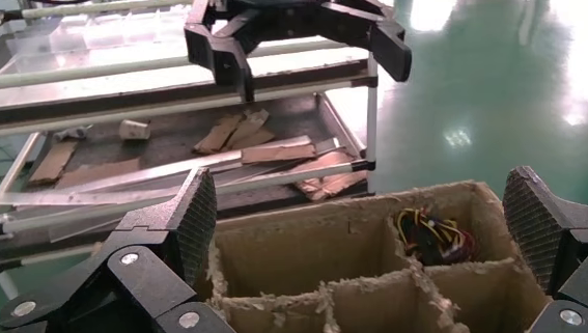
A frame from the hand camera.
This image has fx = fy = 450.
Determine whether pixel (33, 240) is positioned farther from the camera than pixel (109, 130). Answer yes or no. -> No
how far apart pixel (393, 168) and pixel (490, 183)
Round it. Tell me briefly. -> The 3D distance between pixel (393, 168) and pixel (490, 183) comes to 0.4m.
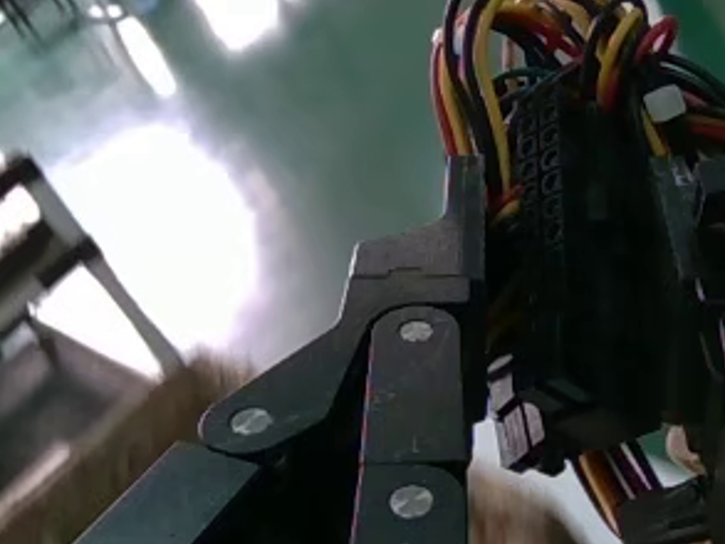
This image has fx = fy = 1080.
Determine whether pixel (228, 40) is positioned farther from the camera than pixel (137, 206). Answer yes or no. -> Yes
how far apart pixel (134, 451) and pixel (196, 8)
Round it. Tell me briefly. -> The 3D distance between pixel (134, 451) and pixel (196, 8) comes to 4.5m.
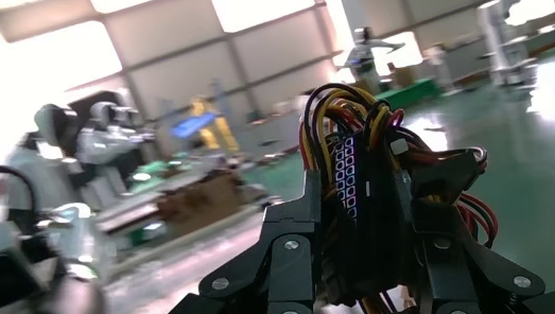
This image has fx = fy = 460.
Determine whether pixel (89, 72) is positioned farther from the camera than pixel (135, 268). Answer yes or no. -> Yes
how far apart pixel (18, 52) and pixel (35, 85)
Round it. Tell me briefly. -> The 3D distance between pixel (18, 52) and pixel (35, 85) comes to 0.4m.
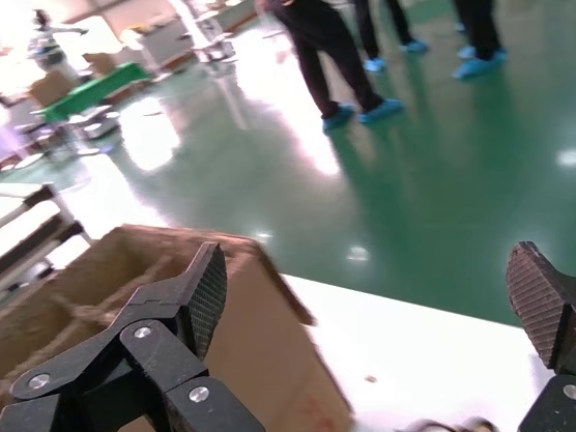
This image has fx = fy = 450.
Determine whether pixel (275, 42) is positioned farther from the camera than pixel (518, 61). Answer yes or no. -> Yes
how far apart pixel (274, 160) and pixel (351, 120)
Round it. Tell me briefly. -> The 3D distance between pixel (274, 160) and pixel (351, 120) comes to 0.6m.
